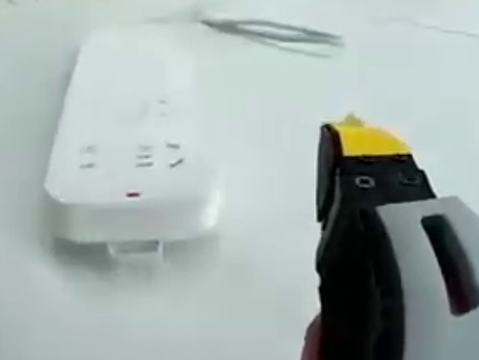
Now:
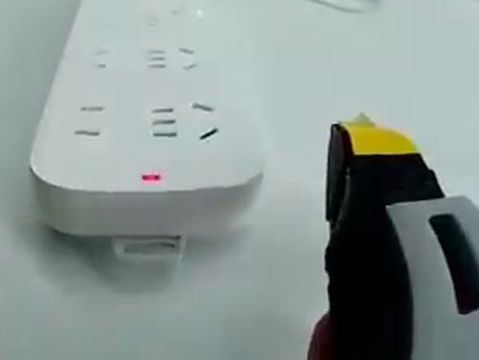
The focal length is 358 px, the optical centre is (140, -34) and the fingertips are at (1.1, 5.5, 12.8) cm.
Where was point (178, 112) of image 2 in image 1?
[155, 148]
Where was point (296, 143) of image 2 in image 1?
[261, 172]
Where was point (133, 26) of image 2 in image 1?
[120, 85]
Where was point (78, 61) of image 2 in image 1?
[78, 112]
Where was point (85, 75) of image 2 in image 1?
[83, 125]
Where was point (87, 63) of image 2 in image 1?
[84, 116]
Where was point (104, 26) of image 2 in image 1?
[97, 85]
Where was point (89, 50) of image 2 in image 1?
[86, 102]
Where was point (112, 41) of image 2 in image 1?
[104, 98]
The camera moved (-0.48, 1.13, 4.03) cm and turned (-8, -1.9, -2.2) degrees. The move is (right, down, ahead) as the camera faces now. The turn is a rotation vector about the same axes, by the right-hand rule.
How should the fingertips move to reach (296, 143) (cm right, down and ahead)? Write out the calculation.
Match in image 1: (261, 172)
Lens distortion: too large to triangulate
Depth by eye ≈ 14.1 cm
Right of the camera ≈ 7.3 cm
Down from the camera ≈ 8.3 cm
Offset = (right, down, depth) - fingertips = (7.3, 8.3, 14.1) - (1.1, 5.5, 12.8) = (6.2, 2.8, 1.3) cm
If I closed now, would that point be between the fingertips? no
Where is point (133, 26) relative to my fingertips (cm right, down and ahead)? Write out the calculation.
Match in image 1: (120, 85)
Lens distortion: small
With the camera's turn undone = (120, 85) rotated by (8, 1.9, 2.2) degrees = (129, 31)
Shift in y = 31 - 26 = 5 px, too small to triangulate
Depth by eye ≈ 17.7 cm
Right of the camera = (x - centre x) × depth / focal length = (133 - 140) × 17.7 / 358 = -0.3 cm
Down from the camera = (y - centre y) × depth / focal length = (26 - (-34)) × 17.7 / 358 = 3.0 cm
Offset = (right, down, depth) - fingertips = (-0.3, 3.0, 17.7) - (1.1, 5.5, 12.8) = (-1.4, -2.5, 4.9) cm
If I closed now, would that point be between the fingertips? no
